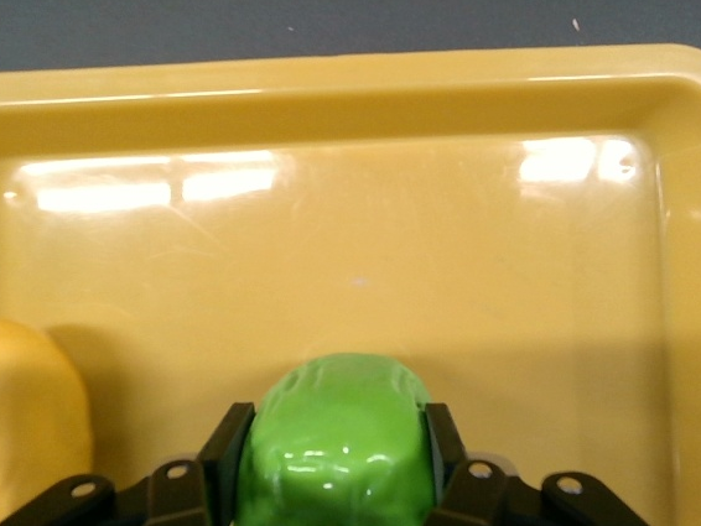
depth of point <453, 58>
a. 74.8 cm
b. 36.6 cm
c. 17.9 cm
c. 17.9 cm
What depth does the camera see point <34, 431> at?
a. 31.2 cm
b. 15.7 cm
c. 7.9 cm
b. 15.7 cm
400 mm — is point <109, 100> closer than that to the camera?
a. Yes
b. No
a. Yes
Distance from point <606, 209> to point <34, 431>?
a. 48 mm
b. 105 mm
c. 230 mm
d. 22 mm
c. 230 mm
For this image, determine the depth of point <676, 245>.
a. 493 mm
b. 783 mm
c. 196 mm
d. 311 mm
c. 196 mm
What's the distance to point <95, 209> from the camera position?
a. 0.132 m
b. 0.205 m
b. 0.205 m
